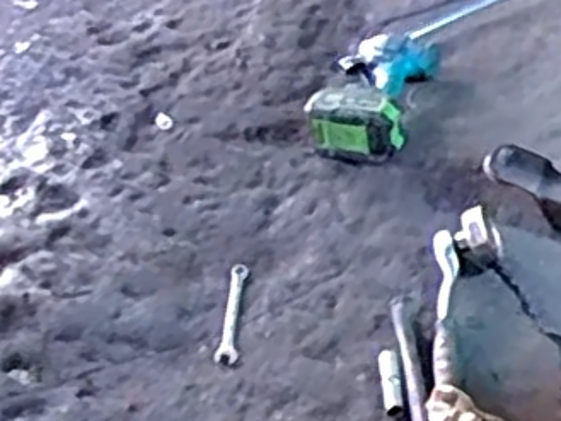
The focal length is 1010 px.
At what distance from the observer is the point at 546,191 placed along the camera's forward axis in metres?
1.299

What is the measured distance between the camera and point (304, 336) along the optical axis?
1224 millimetres

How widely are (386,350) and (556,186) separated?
0.329 metres

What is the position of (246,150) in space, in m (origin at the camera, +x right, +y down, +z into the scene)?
(-0.051, -0.091, 1.540)

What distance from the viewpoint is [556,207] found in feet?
4.215

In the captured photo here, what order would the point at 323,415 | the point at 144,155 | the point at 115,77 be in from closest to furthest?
1. the point at 323,415
2. the point at 144,155
3. the point at 115,77

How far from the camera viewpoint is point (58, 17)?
185.2 centimetres

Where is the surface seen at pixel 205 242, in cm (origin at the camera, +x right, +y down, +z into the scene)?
(-10.0, 4.3, 137.9)

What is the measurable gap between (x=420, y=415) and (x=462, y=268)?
23.9 cm

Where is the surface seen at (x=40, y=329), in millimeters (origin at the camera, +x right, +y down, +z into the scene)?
(-294, 146, 1270)

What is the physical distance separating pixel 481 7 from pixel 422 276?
27.90 inches

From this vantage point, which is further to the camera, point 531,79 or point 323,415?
point 531,79

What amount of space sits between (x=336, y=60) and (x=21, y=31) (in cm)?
56.0

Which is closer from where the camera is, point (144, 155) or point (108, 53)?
point (144, 155)

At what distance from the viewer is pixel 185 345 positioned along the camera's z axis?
4.067 feet

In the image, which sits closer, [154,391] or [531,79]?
[154,391]

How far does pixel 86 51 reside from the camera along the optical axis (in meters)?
1.769

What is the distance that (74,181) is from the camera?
1.481m

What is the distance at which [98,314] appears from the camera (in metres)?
1.286

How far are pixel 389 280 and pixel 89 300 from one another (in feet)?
1.251

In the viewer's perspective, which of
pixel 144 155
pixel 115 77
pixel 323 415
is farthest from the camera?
pixel 115 77

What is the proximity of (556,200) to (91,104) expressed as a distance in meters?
0.760

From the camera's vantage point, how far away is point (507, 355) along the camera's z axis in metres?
1.169
